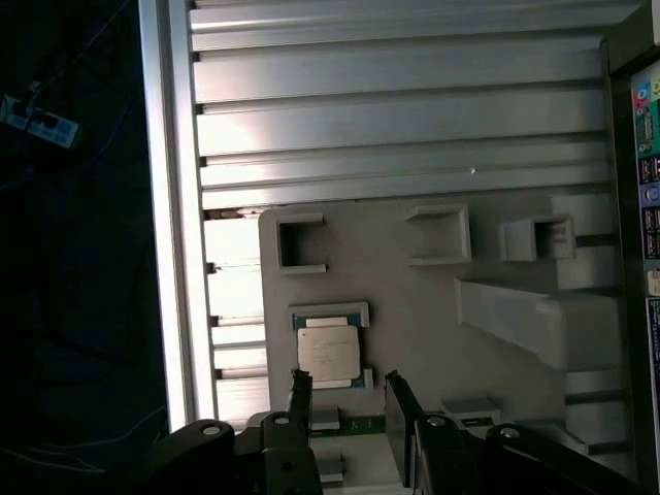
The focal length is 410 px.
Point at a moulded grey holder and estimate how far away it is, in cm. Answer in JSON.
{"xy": [528, 239], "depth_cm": 26.3}
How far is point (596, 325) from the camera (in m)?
0.160
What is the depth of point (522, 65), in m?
0.305
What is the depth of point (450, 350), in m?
0.300
